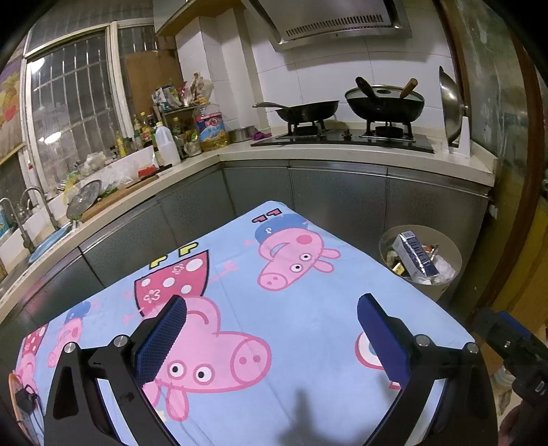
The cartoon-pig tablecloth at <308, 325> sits twenty-nine centimetres from the camera.
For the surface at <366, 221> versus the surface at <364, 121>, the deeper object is the surface at <364, 121>.
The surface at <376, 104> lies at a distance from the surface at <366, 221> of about forty-two centimetres.
